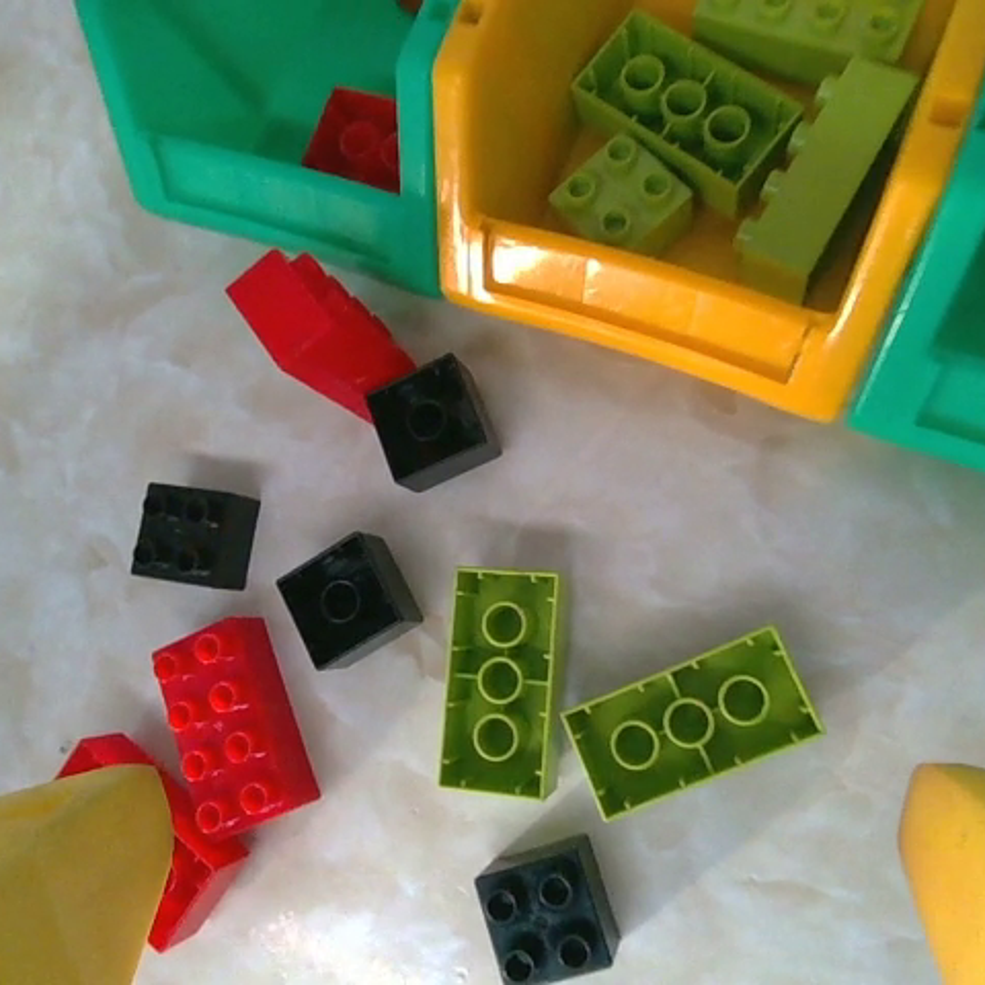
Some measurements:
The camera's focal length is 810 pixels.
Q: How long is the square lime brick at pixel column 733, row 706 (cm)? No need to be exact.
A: Around 6 cm, longest side.
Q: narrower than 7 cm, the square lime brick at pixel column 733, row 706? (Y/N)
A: Y
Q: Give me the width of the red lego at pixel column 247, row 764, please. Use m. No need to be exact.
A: Roughly 0.04 m.
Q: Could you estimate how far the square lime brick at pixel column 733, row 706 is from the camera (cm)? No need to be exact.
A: 22 cm or so.
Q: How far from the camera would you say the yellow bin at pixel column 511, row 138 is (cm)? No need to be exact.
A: I'd estimate 23 cm.
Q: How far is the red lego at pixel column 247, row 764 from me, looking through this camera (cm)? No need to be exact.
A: The depth is 25 cm.
